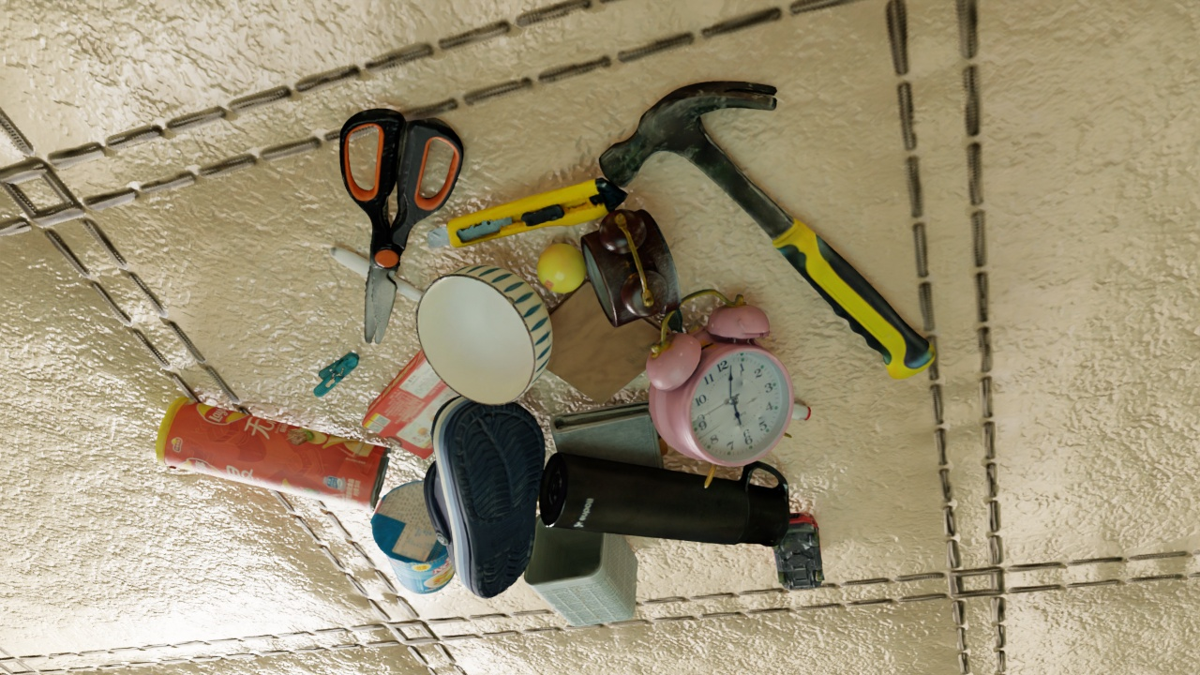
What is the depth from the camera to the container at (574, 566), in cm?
93.7
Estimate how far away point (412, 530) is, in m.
0.888
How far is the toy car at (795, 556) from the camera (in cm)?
90.7
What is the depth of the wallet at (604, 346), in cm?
75.0
